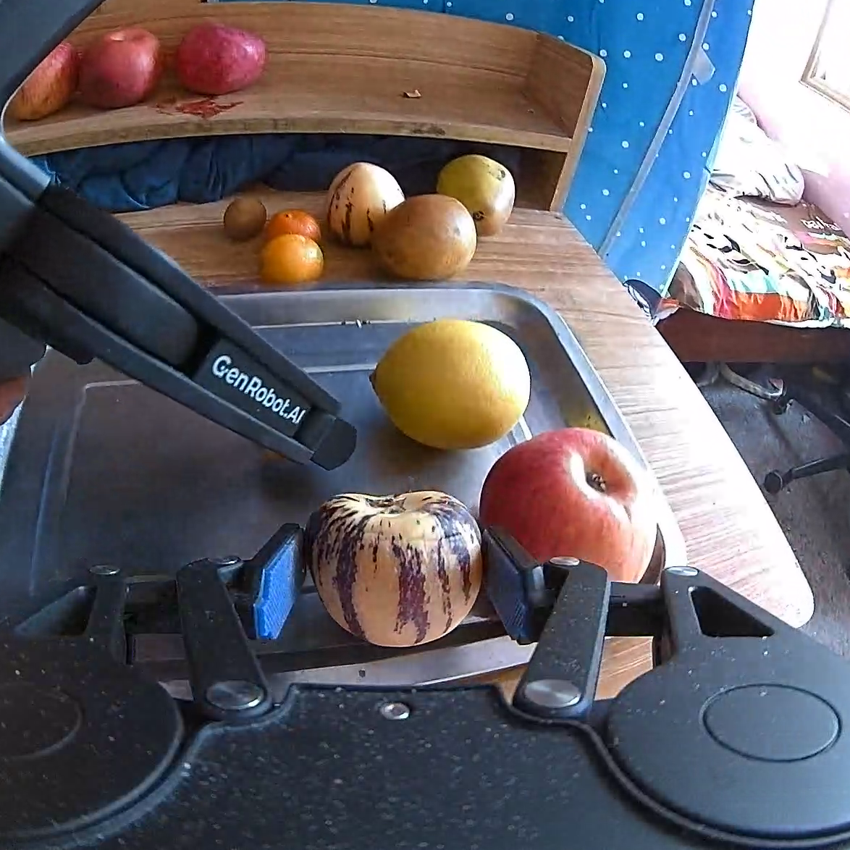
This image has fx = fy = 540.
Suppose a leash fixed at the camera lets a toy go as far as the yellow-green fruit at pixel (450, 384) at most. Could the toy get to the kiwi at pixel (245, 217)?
no

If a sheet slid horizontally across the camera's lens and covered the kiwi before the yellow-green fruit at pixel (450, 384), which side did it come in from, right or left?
left

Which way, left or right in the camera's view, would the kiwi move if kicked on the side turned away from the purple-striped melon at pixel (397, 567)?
right

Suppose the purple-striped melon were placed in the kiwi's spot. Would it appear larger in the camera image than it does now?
no

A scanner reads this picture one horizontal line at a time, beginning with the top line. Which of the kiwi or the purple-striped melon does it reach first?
the kiwi

